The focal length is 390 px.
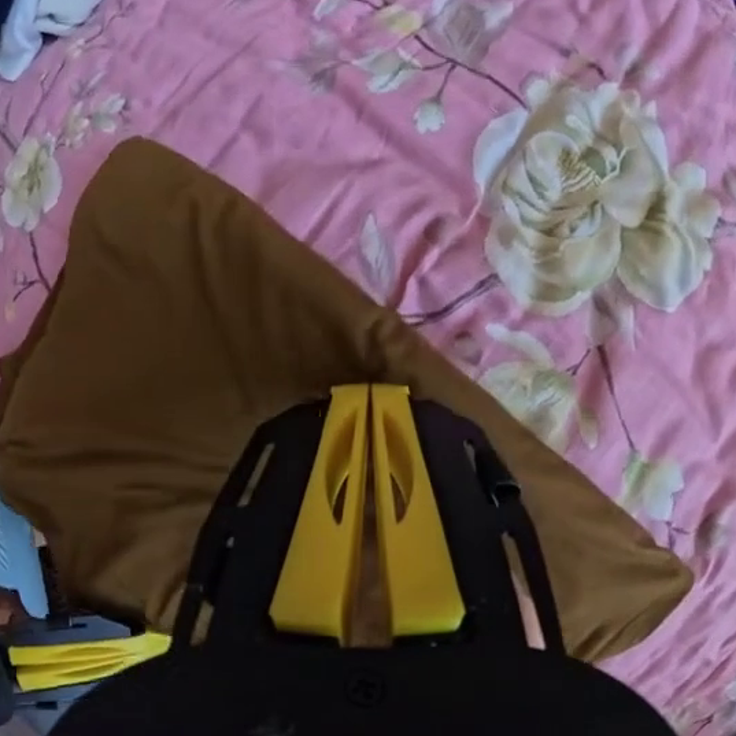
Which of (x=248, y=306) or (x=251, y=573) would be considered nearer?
(x=251, y=573)

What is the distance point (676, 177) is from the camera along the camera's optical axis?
18.3 centimetres

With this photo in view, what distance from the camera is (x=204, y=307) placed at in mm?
190

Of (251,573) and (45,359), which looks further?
(45,359)

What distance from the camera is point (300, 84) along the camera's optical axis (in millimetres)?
208

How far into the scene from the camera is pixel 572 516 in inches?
6.70

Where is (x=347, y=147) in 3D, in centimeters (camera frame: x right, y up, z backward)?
(-1.2, 13.0, -20.7)

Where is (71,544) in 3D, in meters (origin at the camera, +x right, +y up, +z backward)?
(-0.205, -0.120, -0.202)

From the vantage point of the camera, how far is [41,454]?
19.7 cm

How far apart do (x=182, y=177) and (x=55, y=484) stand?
0.21 meters

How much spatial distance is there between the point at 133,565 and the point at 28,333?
0.583ft

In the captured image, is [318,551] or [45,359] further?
[45,359]

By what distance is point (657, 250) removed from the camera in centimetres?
18.4

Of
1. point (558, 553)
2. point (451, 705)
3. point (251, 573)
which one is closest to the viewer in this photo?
point (451, 705)

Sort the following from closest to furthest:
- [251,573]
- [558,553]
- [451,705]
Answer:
[451,705] → [251,573] → [558,553]

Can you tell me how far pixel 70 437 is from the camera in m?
0.20

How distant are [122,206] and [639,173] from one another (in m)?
0.31

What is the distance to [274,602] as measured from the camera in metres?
0.06

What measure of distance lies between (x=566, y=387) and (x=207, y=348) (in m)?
0.19

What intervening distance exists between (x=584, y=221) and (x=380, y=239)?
0.12 metres

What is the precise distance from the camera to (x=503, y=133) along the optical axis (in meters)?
0.20

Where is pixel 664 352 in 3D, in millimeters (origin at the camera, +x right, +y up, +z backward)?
(169, 10, -183)

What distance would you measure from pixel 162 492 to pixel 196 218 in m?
0.15
